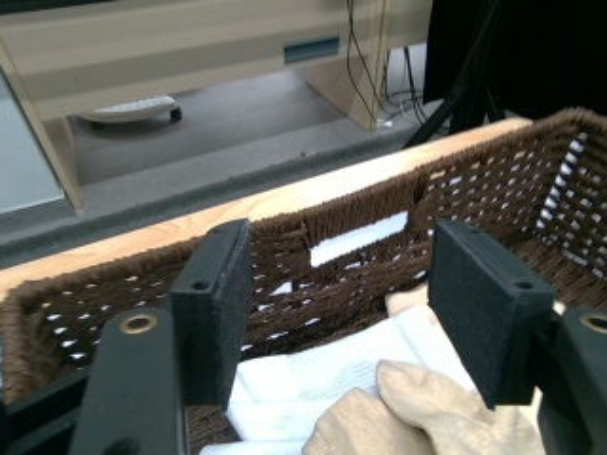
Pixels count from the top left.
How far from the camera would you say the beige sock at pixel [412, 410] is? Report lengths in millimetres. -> 211 mm.
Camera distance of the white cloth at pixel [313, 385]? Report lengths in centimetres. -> 26 cm.
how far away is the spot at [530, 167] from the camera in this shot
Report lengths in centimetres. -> 32 cm.
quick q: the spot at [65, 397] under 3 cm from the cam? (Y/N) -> N.
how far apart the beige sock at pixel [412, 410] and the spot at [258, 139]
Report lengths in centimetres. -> 163 cm.
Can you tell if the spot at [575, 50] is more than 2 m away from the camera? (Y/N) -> N.
